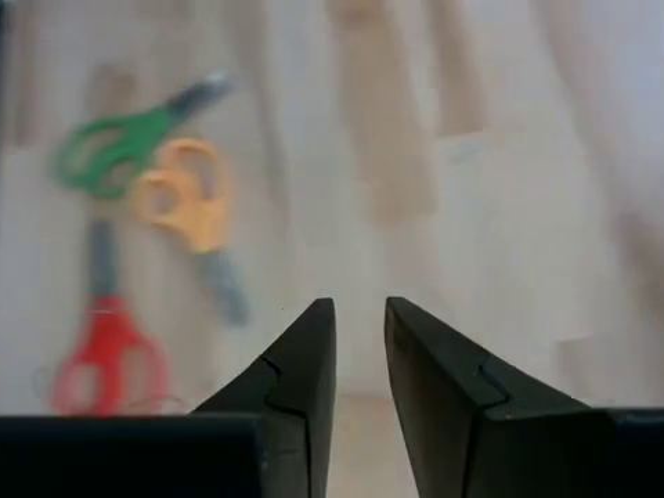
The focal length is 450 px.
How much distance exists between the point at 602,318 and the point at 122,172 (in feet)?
0.945

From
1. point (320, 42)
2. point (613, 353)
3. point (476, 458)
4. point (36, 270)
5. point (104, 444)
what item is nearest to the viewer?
point (104, 444)

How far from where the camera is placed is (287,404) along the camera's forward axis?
0.060m

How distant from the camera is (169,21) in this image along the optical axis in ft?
1.022

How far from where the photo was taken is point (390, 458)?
22.7 centimetres

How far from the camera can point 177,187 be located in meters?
0.270

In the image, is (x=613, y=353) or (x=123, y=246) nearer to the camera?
(x=613, y=353)

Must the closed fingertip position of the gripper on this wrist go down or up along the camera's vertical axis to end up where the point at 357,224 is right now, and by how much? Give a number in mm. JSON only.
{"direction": "up", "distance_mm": 33}

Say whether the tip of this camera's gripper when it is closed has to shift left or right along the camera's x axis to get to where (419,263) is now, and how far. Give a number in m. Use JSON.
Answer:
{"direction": "right", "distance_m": 0.040}

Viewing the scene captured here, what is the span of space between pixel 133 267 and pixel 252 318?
0.254 feet

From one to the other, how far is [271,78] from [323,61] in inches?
1.39

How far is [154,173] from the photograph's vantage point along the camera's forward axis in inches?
10.77

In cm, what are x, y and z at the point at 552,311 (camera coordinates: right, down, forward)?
(11.8, 3.4, 24.4)

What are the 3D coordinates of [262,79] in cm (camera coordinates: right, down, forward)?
(-4.6, -11.1, 29.4)

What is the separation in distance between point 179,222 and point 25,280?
0.097 meters

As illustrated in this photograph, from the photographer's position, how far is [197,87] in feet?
0.957

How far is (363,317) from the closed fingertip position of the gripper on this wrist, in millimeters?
140

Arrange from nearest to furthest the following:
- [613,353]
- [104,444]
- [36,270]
[104,444] < [613,353] < [36,270]

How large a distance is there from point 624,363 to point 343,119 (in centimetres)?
20.7

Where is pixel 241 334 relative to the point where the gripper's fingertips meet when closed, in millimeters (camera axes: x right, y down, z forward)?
(-59, 28, 138)

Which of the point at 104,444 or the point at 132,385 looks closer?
the point at 104,444

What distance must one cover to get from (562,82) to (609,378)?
0.178 metres

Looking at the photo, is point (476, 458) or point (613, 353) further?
point (613, 353)

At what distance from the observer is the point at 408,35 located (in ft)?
0.979

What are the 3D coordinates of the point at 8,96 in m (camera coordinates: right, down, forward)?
(-0.218, -0.103, 0.299)

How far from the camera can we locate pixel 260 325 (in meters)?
0.249

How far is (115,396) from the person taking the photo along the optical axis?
0.785ft
